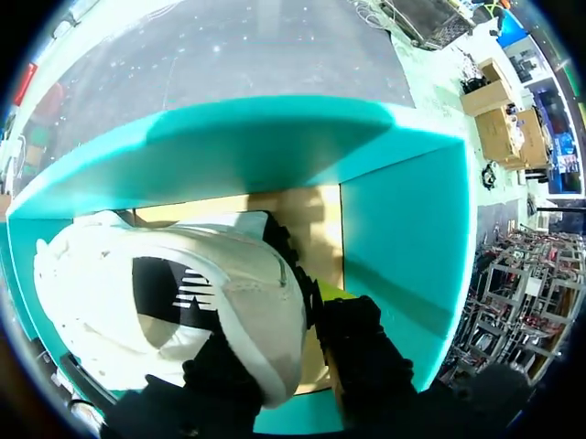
[request] Work out how much farther the spot at [356, 219] lies from the camera than the spot at [290, 111] does.
[reply] 110 millimeters
[request] Work out how much farther the spot at [186, 213] lies from the camera than the spot at [368, 214] does.
[reply] 28 millimeters
[request] what depth is the spot at [384, 144] at
[reply] 61 millimeters
